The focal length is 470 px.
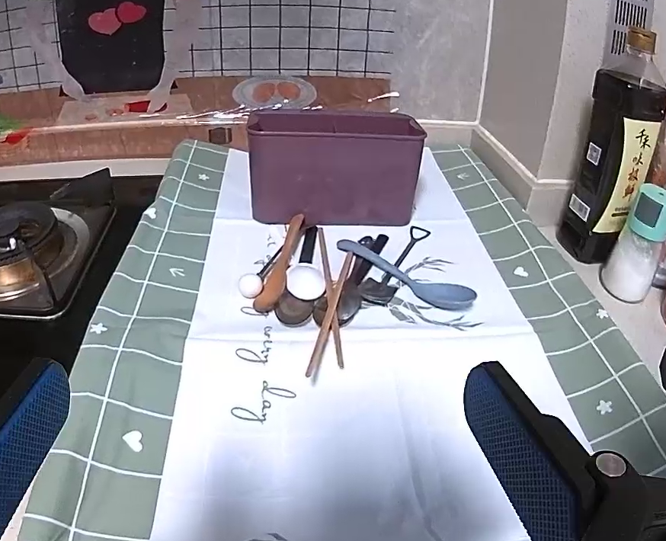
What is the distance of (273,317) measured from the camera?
1.316 feet

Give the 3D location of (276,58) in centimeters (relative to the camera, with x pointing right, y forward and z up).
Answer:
(-7.2, 59.7, 29.2)

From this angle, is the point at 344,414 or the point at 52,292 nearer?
the point at 344,414

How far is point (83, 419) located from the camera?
269 millimetres

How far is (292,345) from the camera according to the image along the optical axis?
36.9 cm

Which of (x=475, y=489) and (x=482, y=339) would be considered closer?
(x=475, y=489)

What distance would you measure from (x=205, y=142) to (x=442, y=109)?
0.361 meters

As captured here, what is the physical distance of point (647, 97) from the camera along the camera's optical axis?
0.381 meters

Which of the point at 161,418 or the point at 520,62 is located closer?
the point at 161,418

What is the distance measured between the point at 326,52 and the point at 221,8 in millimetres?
158

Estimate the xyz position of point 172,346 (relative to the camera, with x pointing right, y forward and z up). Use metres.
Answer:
(-0.124, 0.350, -0.061)

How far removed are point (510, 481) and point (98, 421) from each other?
0.891ft

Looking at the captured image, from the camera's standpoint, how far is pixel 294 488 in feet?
0.888

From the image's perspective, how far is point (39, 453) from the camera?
0.272 feet

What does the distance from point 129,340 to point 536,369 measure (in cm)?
33.0

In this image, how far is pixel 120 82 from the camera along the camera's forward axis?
1.910 ft

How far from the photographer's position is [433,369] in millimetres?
361

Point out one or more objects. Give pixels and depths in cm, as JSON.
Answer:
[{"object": "green-and-white cloth", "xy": [142, 318], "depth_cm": 36.6}]
